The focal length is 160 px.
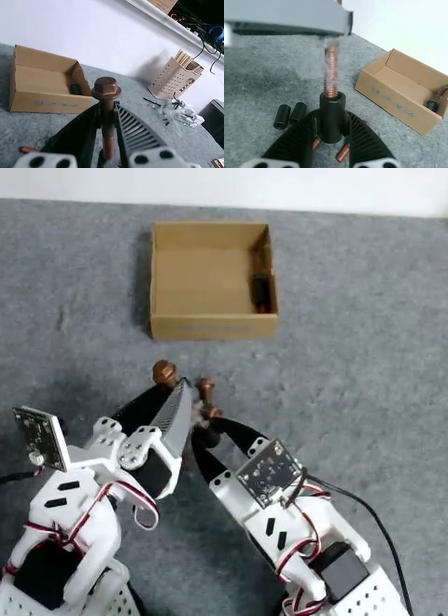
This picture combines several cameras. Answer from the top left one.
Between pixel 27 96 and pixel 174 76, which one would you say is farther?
pixel 174 76

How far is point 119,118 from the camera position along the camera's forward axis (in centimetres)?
11.2

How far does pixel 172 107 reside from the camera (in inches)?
24.22

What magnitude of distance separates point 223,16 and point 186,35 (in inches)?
9.09

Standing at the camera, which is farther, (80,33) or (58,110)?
(80,33)

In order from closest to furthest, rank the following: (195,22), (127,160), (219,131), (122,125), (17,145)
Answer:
(127,160) → (122,125) → (17,145) → (195,22) → (219,131)

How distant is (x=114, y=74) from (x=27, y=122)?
40.8 cm

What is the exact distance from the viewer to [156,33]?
591 mm

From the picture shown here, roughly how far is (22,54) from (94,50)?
0.757 feet

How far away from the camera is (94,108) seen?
0.416ft

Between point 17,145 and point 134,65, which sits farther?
point 134,65

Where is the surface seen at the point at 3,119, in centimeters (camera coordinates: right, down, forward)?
(-17.8, 5.8, 25.9)

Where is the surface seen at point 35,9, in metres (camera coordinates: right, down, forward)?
(-0.190, -0.182, 0.393)

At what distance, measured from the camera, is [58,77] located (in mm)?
425

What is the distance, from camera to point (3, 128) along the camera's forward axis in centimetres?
24.7

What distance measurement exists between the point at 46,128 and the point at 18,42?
0.27 meters

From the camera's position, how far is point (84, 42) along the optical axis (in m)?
0.50

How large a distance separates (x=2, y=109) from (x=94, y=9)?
0.34 meters

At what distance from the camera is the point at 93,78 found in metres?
0.52

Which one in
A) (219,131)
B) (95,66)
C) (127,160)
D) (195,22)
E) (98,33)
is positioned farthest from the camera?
(219,131)

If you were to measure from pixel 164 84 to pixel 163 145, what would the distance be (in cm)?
58.2

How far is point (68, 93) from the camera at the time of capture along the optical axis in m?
0.39

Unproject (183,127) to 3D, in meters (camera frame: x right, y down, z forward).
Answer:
(0.255, 0.159, 0.569)
